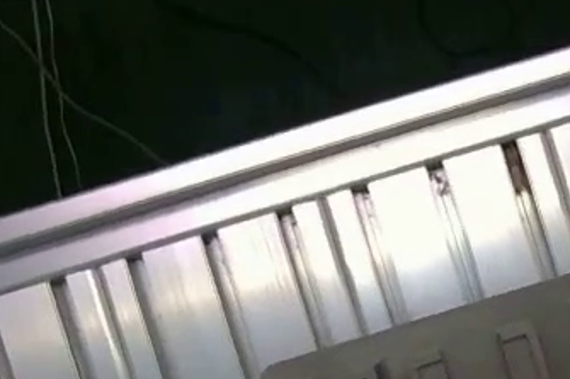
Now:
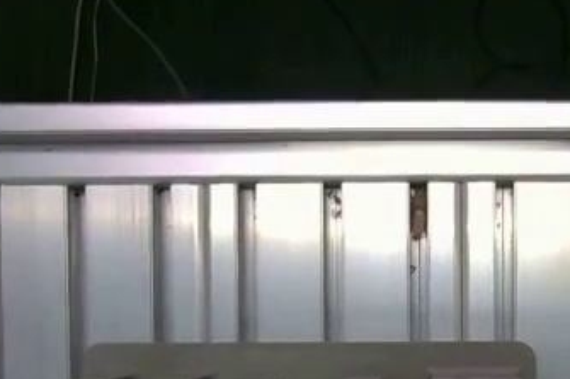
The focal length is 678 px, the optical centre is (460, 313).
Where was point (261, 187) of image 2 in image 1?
[372, 186]
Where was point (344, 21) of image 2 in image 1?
[298, 58]
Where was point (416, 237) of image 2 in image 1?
[518, 191]
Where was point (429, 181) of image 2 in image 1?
[517, 137]
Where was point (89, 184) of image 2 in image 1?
[220, 228]
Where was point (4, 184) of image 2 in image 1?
[145, 250]
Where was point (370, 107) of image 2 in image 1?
[447, 89]
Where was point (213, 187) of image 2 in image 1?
[330, 199]
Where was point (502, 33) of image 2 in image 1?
[449, 26]
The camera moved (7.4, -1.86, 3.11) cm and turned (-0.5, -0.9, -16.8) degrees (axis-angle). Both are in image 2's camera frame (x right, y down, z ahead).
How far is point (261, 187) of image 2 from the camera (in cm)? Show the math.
Match in image 1: (372, 186)
Lens distortion: small
Corrected for the turn = (372, 186) rotated by (0.5, 0.9, 16.8) degrees = (424, 162)
Parallax in x = 424 − 261 = 163 px
Pixels from centre = 424 − 460 = -36 px
Depth = (focal length × move right − pixels from centre × move ahead) ÷ parallax = (678 × 7.4 − (-36) × 3.11) ÷ 163 = (5017.2 − (-111.96)) ÷ 163 = 5129.16 ÷ 163 = 31.5 cm
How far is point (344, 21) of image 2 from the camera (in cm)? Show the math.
Match in image 1: (298, 58)
Lens distortion: small
Corrected for the turn = (298, 58) rotated by (0.5, 0.9, 16.8) degrees = (390, 18)
Parallax in x = 390 − 344 = 46 px
Pixels from centre = 390 − 460 = -70 px
Depth = (focal length × move right − pixels from centre × move ahead) ÷ parallax = (678 × 7.4 − (-70) × 3.11) ÷ 46 = (5017.2 − (-217.7)) ÷ 46 = 5234.9 ÷ 46 = 113.8 cm
